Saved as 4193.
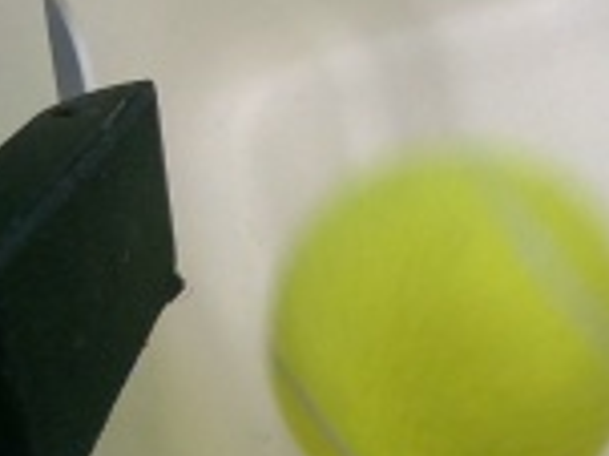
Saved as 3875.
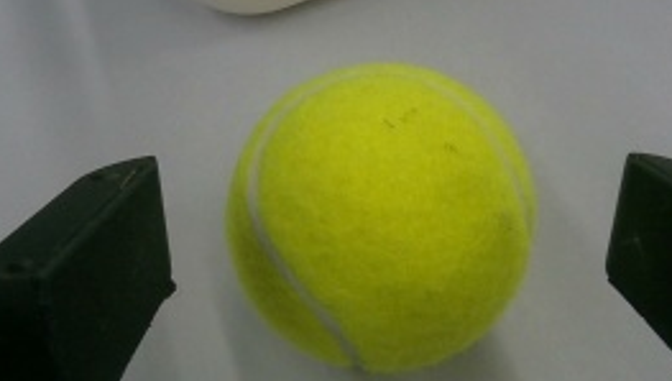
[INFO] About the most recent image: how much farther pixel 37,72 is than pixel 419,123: 10cm
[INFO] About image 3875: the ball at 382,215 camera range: 10cm
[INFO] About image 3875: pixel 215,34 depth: 20cm
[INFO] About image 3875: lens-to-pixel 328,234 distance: 10cm
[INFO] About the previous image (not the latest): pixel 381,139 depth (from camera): 27cm
